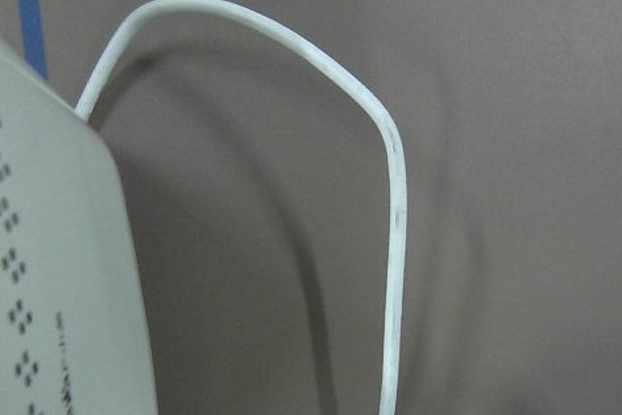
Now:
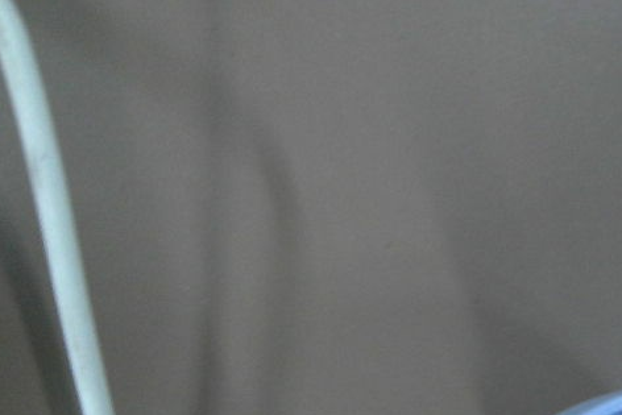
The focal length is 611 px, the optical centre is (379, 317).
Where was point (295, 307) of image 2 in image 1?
[482, 319]
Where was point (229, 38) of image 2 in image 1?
[466, 149]
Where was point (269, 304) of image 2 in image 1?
[466, 315]
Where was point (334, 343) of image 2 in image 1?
[502, 346]
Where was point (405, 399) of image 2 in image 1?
[541, 388]
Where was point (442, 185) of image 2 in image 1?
[580, 257]
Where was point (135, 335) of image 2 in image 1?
[380, 322]
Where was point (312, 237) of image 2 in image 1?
[498, 277]
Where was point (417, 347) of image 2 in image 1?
[553, 355]
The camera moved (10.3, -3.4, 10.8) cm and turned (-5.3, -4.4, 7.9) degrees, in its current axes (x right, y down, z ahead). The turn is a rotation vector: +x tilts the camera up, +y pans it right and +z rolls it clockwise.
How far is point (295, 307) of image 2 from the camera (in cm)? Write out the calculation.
Same point in image 1: (482, 319)
Lens distortion: small
Without the rotation = (482, 319) rotated by (5.3, 4.4, -7.9) degrees = (527, 244)
Shift in x = 527 - 295 = 232 px
Pixels from centre = 527 - 379 = 148 px
Depth = (focal length × move right - pixels from centre × move ahead) / shift = (611 × 10.3 - 148 × 10.8) / 232 = (6293.3 - 1598.4) / 232 = 4694.9 / 232 = 20.2 cm
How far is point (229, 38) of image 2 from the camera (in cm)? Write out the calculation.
Same point in image 1: (466, 149)
Lens distortion: small
Without the rotation = (466, 149) rotated by (5.3, 4.4, -7.9) degrees = (489, 70)
Shift in x = 489 - 229 = 260 px
Pixels from centre = 489 - 379 = 110 px
Depth = (focal length × move right - pixels from centre × move ahead) / shift = (611 × 10.3 - 110 × 10.8) / 260 = (6293.3 - 1188) / 260 = 5105.3 / 260 = 19.6 cm
